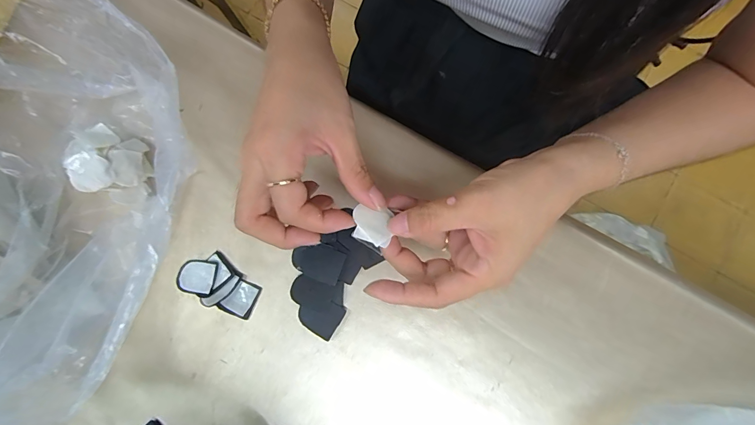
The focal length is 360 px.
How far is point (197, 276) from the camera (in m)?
0.29
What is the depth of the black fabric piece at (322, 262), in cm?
29.6
